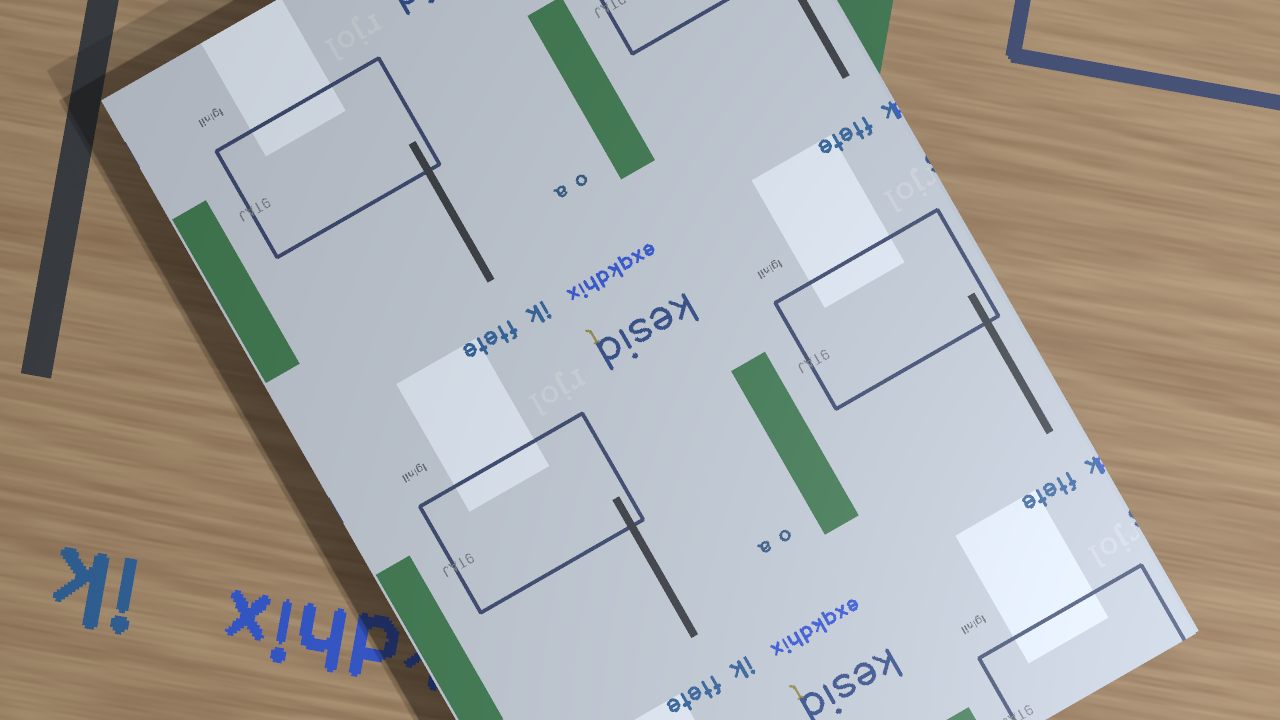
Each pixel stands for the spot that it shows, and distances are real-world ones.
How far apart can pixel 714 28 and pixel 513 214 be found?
0.197ft

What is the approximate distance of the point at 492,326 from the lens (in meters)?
0.48

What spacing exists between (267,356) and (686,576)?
10.4cm

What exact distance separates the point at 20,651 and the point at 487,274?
0.14 m

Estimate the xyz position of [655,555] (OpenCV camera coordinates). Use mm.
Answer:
(3, 43, 476)

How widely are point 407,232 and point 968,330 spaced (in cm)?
12.5

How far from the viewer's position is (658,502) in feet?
1.56

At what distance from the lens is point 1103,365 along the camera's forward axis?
1.643ft

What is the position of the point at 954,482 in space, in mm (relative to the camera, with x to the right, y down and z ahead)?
(69, 27, 476)

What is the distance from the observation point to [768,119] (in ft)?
1.56

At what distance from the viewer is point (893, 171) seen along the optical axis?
1.563 feet

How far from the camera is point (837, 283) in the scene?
1.562ft

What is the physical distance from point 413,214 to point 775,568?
0.11 metres

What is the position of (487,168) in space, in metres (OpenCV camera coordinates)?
(-0.033, -0.042, 0.476)

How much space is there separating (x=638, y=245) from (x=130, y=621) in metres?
0.15

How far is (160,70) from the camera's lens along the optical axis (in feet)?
1.56

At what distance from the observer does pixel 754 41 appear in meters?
0.48

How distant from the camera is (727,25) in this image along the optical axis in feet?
1.56
